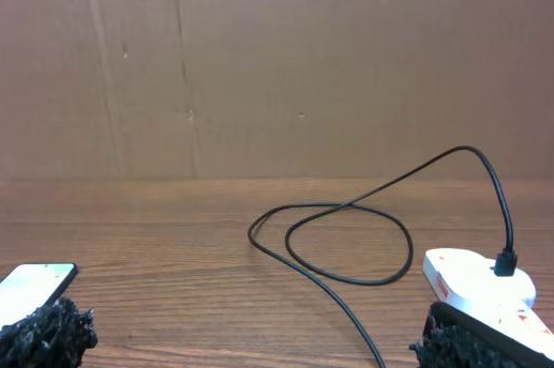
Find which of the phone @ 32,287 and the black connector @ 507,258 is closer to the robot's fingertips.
the black connector
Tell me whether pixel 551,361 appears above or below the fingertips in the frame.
below
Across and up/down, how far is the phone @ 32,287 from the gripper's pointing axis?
left by 9.7 inches, down by 7.1 inches
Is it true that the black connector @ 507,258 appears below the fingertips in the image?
no
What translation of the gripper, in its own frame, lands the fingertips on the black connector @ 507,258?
right by 8.4 inches, down by 4.1 inches, forward by 6.9 inches
